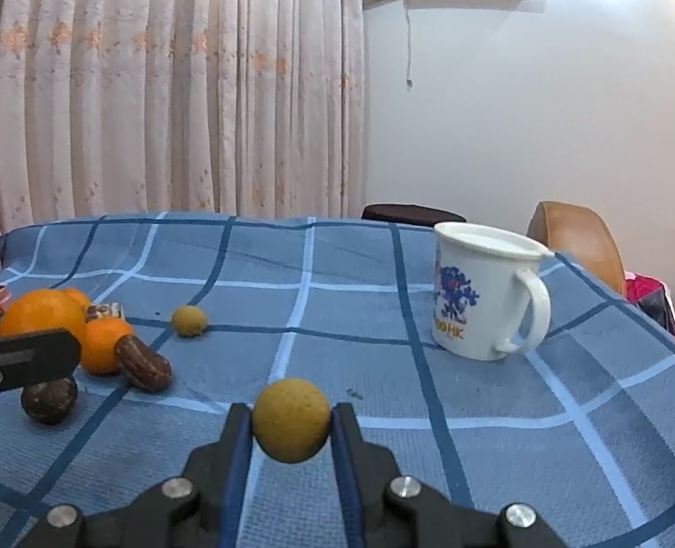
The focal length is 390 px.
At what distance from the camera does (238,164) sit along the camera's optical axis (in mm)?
1674

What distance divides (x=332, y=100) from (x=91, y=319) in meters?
2.264

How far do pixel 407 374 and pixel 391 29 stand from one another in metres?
2.764

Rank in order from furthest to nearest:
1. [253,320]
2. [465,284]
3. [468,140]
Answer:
[468,140], [253,320], [465,284]

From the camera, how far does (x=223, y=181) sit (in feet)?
5.315

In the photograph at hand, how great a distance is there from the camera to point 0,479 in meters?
0.120

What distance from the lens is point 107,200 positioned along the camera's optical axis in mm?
1208

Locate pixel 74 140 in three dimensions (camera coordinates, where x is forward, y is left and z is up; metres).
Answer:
(1.024, 0.859, 0.485)

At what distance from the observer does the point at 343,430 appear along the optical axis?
0.329 feet

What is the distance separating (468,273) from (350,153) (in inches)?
91.65

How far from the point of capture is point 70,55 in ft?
2.985

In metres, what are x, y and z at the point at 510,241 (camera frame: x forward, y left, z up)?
(0.326, -0.158, 0.033)

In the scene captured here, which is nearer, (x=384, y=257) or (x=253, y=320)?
(x=253, y=320)

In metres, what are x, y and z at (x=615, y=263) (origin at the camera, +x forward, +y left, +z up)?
(1.029, -0.926, 0.067)

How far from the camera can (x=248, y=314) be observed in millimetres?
343

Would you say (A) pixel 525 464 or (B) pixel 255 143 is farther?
(B) pixel 255 143

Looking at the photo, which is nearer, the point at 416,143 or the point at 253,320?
the point at 253,320

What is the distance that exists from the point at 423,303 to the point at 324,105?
208.2 centimetres

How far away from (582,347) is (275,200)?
1.851 metres

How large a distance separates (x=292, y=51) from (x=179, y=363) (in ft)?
6.648

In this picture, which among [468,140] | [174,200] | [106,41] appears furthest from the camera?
[468,140]

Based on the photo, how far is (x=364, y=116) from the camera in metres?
2.541

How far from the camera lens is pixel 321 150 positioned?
224.0cm
